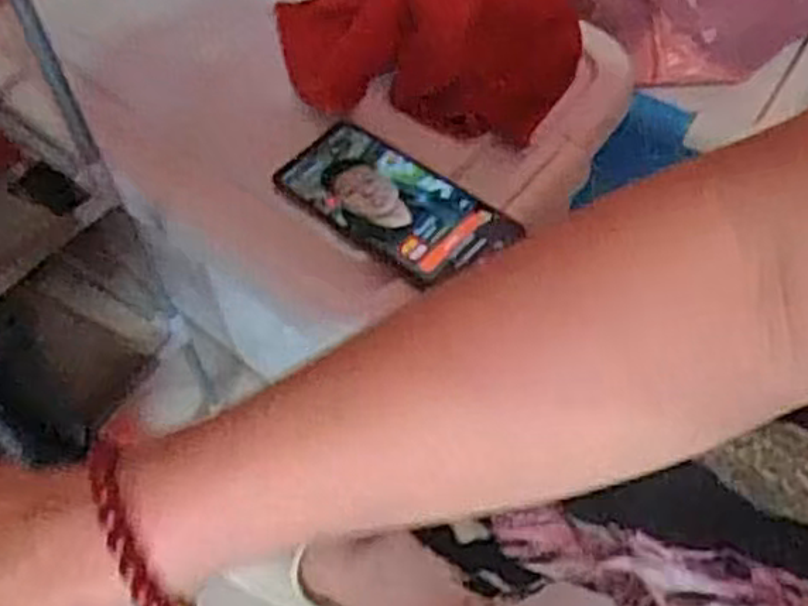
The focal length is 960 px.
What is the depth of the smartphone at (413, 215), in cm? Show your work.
Edges: (297, 153), (477, 262)
True size across the line of sight ≈ 14.1 cm
Apparent size = √((477 - 297)² + (262 - 153)²) = 210 px
Depth = focal length × true size / apparent size = 960 × 14.1 / 210 = 64.5 cm
